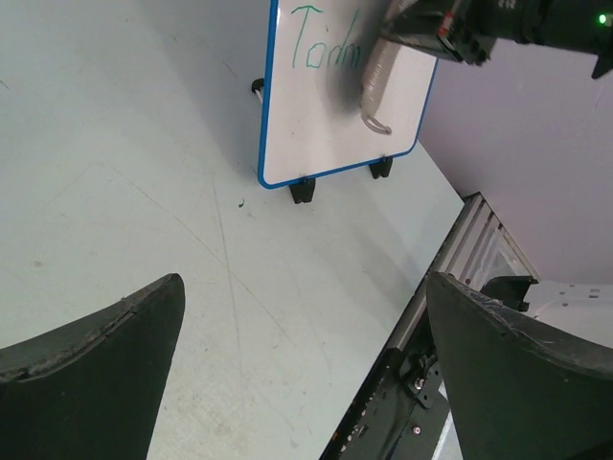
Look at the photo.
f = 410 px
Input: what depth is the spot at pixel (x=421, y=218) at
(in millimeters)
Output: I'd estimate 648 millimeters.
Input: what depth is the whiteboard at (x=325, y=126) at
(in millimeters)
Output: I'd estimate 480 millimeters.
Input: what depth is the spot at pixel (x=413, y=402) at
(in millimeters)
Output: I'd estimate 511 millimeters.
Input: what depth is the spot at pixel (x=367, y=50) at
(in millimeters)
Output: I'd estimate 469 millimeters.
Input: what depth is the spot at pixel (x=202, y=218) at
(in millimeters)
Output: I'd estimate 433 millimeters.
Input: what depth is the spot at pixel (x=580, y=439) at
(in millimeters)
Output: I'd estimate 64 millimeters.
